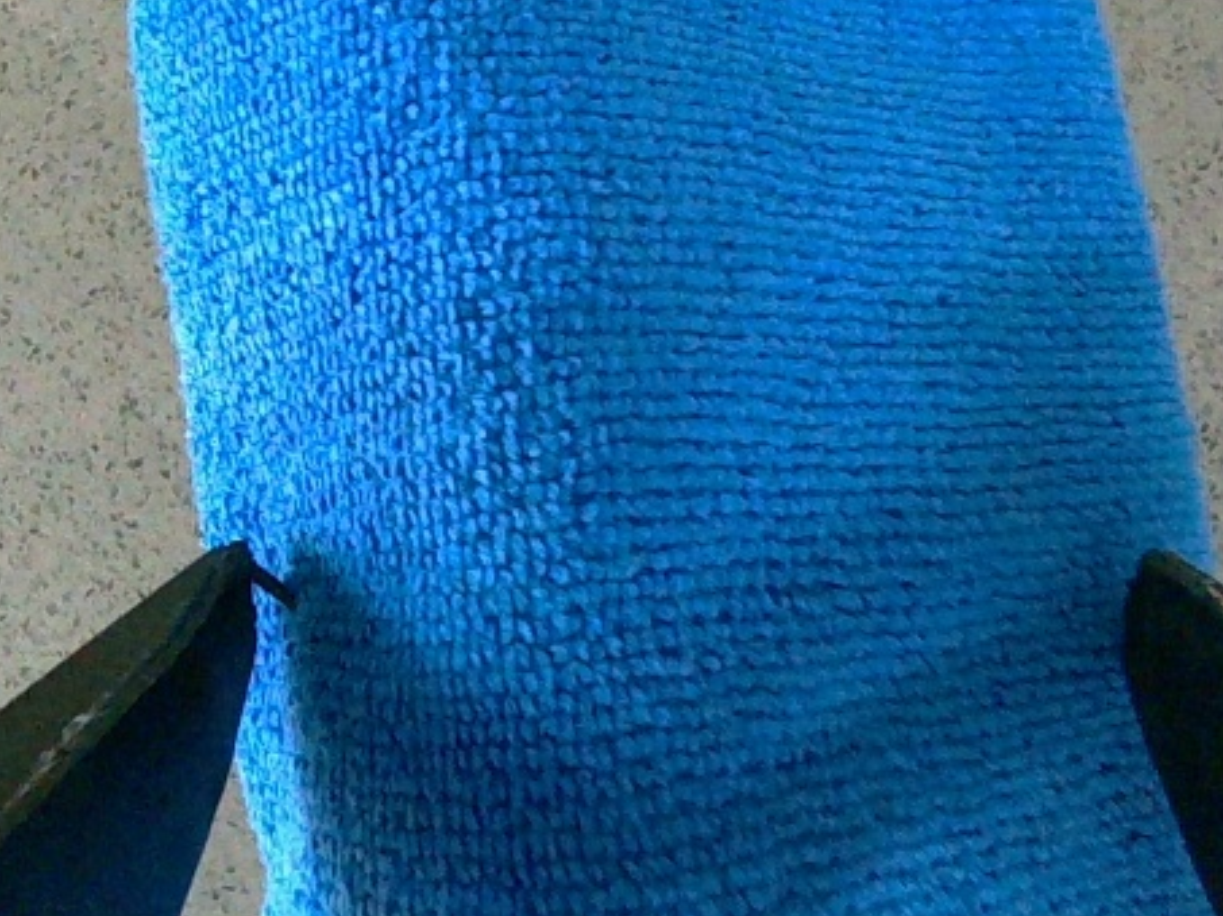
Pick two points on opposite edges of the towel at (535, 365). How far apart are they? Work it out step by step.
True size ≈ 10.3 cm
Opposite edges: (185, 398), (1164, 308)
Size in the image = √((1164 − 185)² + (398 − 308)²) = 983 px
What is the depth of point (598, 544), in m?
0.086
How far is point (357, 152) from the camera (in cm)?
9.6
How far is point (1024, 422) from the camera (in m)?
0.105
